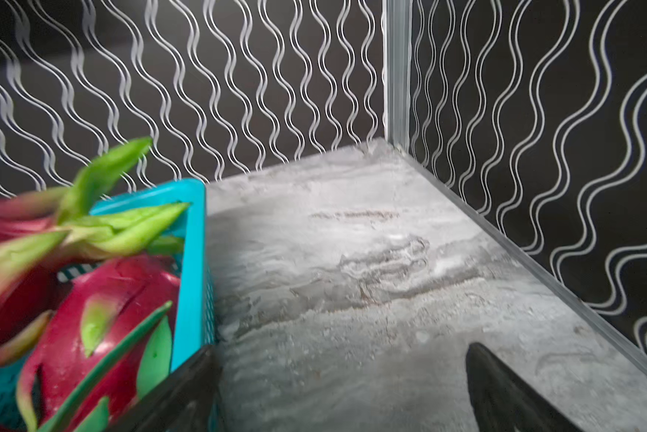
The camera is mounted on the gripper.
Checking alignment with the teal basket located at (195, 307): does the arm go left or right?
Left

Relative to the TCP, is the dragon fruit located at (114, 296) off to the right? Answer yes or no.
No

Would the dragon fruit located at (114, 296) remain out ahead of the end effector after it moves 0.04 metres forward? Answer yes or no.
Yes

What is the forward (approach-axis) distance from the jaw tips to the teal basket?
~0.052 metres

